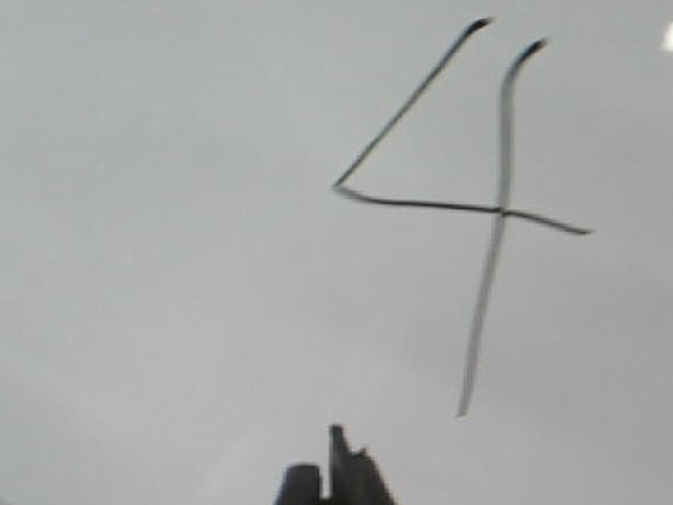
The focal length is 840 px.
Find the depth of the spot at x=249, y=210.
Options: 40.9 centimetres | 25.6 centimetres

40.9 centimetres

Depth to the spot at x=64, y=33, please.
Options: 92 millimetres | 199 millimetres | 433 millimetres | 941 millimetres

433 millimetres

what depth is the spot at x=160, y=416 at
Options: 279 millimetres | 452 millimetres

452 millimetres

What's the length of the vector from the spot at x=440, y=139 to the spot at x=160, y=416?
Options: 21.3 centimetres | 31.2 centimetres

21.3 centimetres

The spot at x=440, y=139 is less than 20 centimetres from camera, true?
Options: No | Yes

No

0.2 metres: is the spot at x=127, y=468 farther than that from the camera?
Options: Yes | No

Yes

